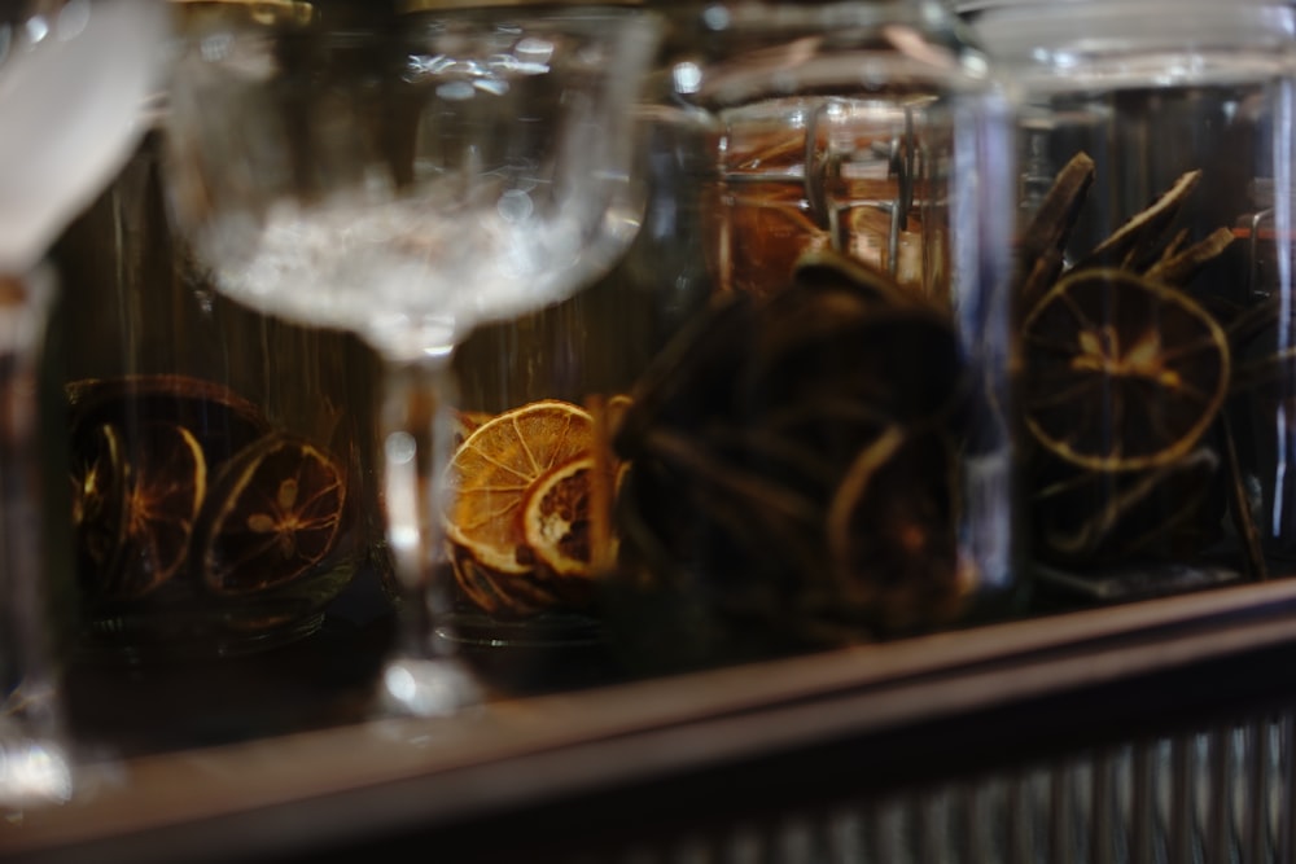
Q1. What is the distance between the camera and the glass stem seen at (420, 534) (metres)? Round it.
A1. 0.50 metres.

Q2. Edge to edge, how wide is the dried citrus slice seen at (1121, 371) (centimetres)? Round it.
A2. 5 centimetres.

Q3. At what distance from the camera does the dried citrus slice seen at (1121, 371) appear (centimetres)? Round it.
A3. 55 centimetres.

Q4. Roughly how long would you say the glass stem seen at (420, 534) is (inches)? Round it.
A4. 3 inches.

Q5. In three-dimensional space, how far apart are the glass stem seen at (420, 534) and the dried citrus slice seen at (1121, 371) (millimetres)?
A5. 173 millimetres.

